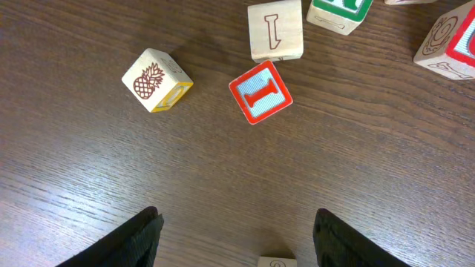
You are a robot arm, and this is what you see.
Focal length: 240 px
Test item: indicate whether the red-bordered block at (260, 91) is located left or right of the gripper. I'd say right.
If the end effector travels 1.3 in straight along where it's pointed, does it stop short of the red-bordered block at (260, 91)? Yes
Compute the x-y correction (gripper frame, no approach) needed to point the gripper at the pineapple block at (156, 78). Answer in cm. Move the gripper 5.2 cm left and 3.8 cm up.
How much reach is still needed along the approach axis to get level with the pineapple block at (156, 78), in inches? Approx. 3.4 in.
